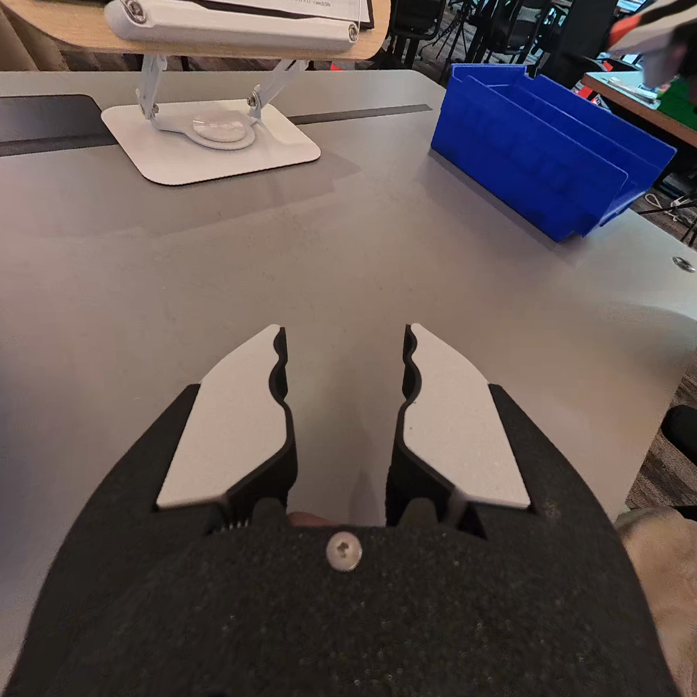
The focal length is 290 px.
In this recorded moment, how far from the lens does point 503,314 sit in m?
0.315

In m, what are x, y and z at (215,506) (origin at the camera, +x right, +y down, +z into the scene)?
(-0.027, 0.033, 0.060)

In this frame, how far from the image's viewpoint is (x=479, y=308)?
0.312 m

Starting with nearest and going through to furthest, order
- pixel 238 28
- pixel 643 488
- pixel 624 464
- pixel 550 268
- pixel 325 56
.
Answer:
pixel 238 28 → pixel 624 464 → pixel 325 56 → pixel 550 268 → pixel 643 488

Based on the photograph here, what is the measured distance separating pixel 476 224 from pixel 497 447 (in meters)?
0.404

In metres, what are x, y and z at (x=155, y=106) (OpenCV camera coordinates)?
(-0.222, -0.277, 0.336)

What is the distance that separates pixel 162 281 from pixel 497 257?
1.216 feet

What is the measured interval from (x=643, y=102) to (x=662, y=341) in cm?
147.0

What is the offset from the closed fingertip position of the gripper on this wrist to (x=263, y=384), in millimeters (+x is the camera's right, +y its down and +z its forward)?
(-25, 21, -53)

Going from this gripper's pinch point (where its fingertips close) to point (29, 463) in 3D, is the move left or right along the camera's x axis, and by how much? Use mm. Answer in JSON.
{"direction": "left", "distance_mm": 179}

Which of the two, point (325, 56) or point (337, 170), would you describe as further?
point (337, 170)

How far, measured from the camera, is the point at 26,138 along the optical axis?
0.989 ft

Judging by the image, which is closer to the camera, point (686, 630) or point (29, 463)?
point (29, 463)

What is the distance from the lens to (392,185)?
40.5 centimetres

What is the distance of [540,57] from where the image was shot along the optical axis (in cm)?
343.1

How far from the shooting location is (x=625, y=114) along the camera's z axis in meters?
1.250

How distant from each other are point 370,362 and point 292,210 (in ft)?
0.677

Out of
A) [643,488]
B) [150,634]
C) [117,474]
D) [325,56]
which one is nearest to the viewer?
[150,634]

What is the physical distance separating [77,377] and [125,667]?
0.715 ft

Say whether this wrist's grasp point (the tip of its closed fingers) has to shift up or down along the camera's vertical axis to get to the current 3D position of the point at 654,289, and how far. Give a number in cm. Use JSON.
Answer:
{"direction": "up", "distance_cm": 7.2}

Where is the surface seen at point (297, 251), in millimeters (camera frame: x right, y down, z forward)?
(-52, -100, 300)

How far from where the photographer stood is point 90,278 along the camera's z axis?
234 mm

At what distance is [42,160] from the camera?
28.9cm

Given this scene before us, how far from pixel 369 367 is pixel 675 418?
0.391 m

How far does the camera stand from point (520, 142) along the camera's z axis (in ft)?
1.280

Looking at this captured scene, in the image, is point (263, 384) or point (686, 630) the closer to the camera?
point (263, 384)

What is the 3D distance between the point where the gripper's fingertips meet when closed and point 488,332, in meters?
0.209
